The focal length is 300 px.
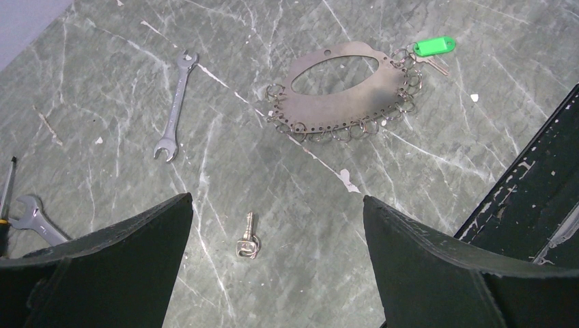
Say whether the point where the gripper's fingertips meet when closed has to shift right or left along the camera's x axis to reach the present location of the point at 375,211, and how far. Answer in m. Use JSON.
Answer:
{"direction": "right", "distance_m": 0.043}

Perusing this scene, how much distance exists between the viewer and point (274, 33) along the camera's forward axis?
0.42 metres

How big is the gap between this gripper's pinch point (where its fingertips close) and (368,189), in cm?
20.9

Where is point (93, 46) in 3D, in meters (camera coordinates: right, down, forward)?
(-0.323, -0.197, 0.483)

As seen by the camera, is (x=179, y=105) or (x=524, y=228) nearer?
(x=524, y=228)

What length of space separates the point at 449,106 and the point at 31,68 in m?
0.65

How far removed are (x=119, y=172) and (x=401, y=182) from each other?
0.37 m

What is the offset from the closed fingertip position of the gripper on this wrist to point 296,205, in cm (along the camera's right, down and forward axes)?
(1.5, 2.9, 19.6)

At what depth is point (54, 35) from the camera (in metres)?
0.51

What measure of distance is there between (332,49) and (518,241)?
0.30 m

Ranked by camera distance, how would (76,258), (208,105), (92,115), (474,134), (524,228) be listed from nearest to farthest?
(76,258) < (524,228) < (474,134) < (208,105) < (92,115)

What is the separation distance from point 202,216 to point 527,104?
39.8cm

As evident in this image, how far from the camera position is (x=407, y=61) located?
367 mm

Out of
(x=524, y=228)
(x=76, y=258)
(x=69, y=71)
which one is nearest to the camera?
(x=76, y=258)

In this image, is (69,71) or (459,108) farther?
(69,71)

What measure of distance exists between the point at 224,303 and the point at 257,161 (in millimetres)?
169

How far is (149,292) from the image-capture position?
0.342 feet

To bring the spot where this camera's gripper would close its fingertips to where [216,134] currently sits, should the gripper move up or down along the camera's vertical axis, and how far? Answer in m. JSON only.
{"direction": "up", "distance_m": 0.059}

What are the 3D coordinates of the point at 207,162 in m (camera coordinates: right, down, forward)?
(-0.105, -0.004, 0.383)

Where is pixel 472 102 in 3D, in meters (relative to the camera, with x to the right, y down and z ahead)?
(0.213, -0.074, 0.338)

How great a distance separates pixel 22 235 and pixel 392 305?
51.2 cm

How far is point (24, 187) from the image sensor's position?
43.1 cm

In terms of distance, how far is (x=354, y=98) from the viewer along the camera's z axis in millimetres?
368

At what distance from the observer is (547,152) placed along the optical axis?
12.08 inches

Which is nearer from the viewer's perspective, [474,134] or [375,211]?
[375,211]

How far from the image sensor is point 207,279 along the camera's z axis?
0.34m

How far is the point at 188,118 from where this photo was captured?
0.41m
